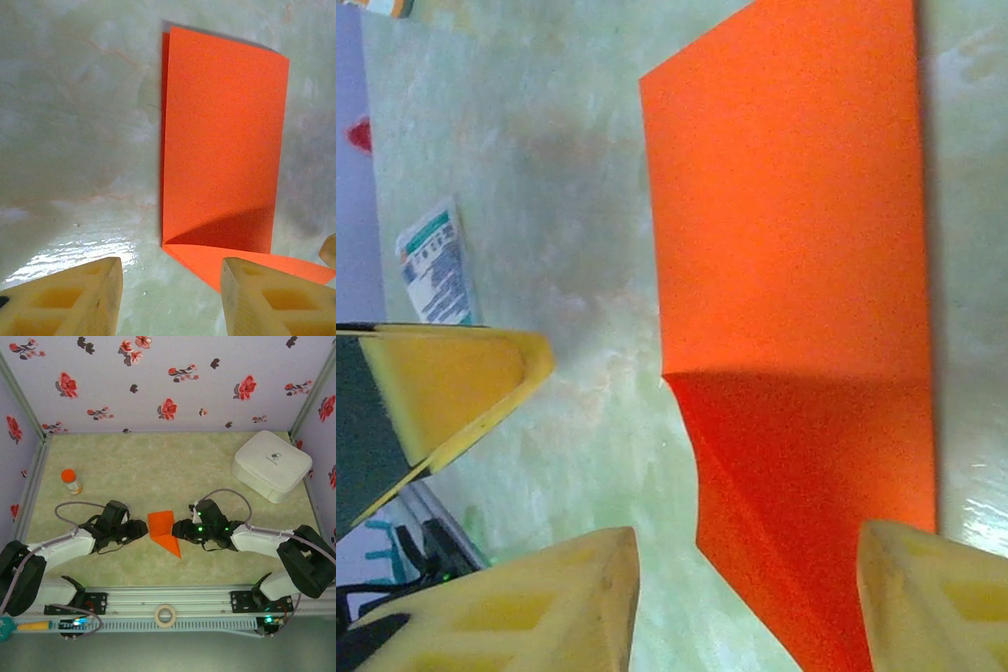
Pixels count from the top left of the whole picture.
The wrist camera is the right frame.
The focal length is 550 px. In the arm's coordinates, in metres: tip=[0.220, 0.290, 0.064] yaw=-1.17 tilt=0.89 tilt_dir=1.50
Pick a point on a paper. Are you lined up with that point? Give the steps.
Paper: at (805, 253)
Where the gripper would land, going straight down: (907, 479)
Error right in the image ~ -0.026 m
Error up in the image ~ 0.054 m
Image right, in the arm's axes = (cos(yaw), sin(yaw)) = (cos(-1.17), sin(-1.17)) = (0.390, -0.921)
Image up, in the arm's axes = (-sin(yaw), cos(yaw)) = (0.921, 0.390)
Move = error right * image right + error up * image up = -0.026 * (0.390, -0.921) + 0.054 * (0.921, 0.390) = (0.040, 0.045) m
New position = tip + move = (0.220, 0.290) + (0.040, 0.045) = (0.260, 0.335) m
Distance to move = sqrt(0.040**2 + 0.045**2) = 0.060 m
Lined up (within 0.02 m)? 0.060 >= 0.02, so no
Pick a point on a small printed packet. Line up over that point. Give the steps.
Small printed packet: at (439, 260)
Where the gripper would land, going straight down: (907, 479)
Error right in the image ~ -0.322 m
Error up in the image ~ 0.073 m
Image right, in the arm's axes = (cos(yaw), sin(yaw)) = (cos(-1.17), sin(-1.17)) = (0.390, -0.921)
Image up, in the arm's axes = (-sin(yaw), cos(yaw)) = (0.921, 0.390)
Move = error right * image right + error up * image up = -0.322 * (0.390, -0.921) + 0.073 * (0.921, 0.390) = (-0.058, 0.325) m
New position = tip + move = (0.220, 0.290) + (-0.058, 0.325) = (0.162, 0.615) m
Distance to move = sqrt((-0.058)**2 + 0.325**2) = 0.330 m
Lined up before the move (within 0.02 m)? 0.330 >= 0.02, so no
